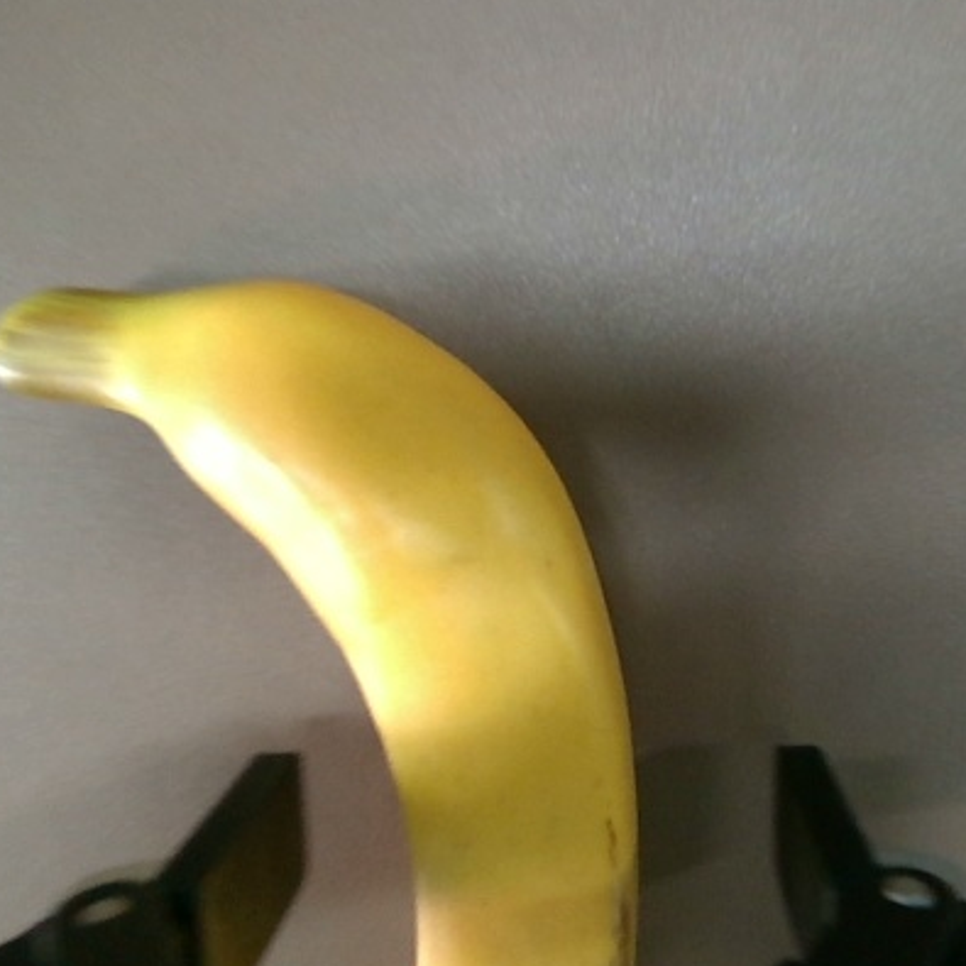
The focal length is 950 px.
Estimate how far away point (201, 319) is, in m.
0.126
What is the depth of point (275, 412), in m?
0.121
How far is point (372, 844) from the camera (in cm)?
16.4
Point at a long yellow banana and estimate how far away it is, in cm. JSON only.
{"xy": [390, 480], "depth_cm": 12.2}
